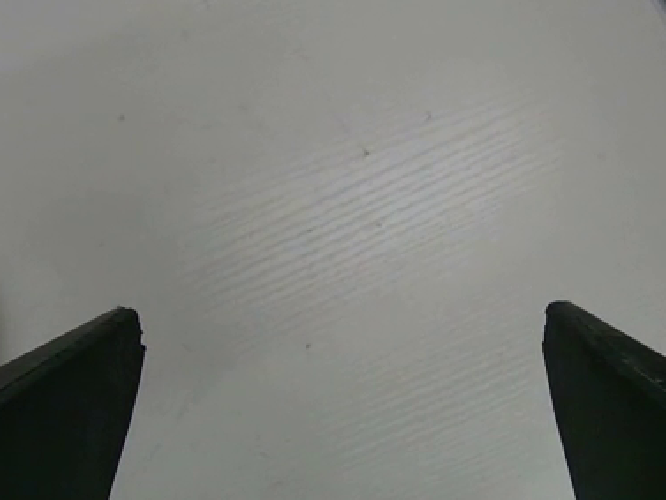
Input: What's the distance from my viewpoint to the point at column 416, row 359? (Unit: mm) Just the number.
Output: 330
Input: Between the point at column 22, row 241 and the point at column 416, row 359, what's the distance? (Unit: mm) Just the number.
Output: 197
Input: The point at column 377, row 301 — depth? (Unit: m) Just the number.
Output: 0.335
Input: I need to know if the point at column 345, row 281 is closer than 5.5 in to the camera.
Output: No.
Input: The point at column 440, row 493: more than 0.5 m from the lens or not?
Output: No.
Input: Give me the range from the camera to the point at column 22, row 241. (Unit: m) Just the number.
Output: 0.342
